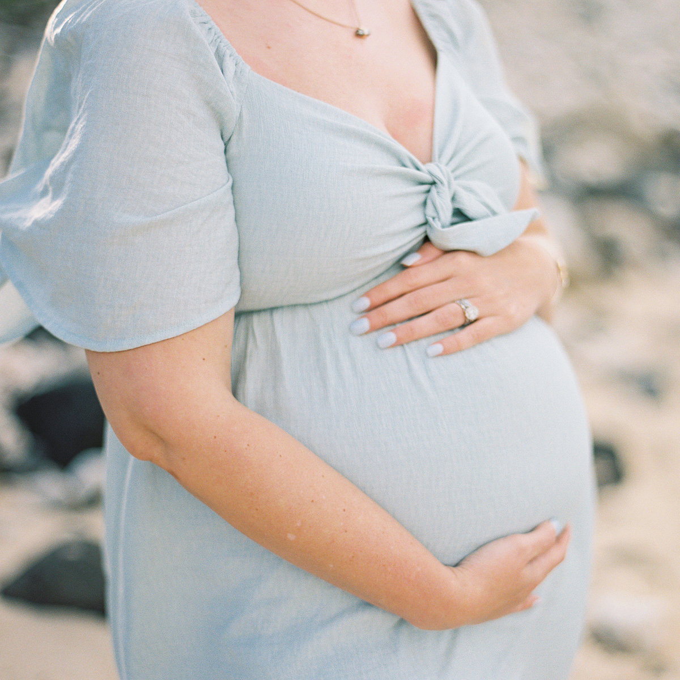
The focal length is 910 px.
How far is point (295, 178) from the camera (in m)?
0.554
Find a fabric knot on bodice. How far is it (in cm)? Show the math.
Location: (469, 214)
Opposite edges: (427, 195), (517, 236)
Size in the image = sqrt((517 - 427)**2 + (236 - 195)**2) = 99 px
Physical size ~ 7.0 cm
Depth = focal length * physical size / size in the image = 910 * 7.0 / 99 = 64.3 cm
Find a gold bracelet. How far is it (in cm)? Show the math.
Location: (559, 266)
Opposite edges: (547, 238), (561, 296)
Size in the image = sqrt((561 - 547)**2 + (296 - 238)**2) = 60 px
Physical size ~ 5.0 cm
Depth = focal length * physical size / size in the image = 910 * 5.0 / 60 = 75.8 cm
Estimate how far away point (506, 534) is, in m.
0.619
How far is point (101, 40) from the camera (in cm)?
51.1
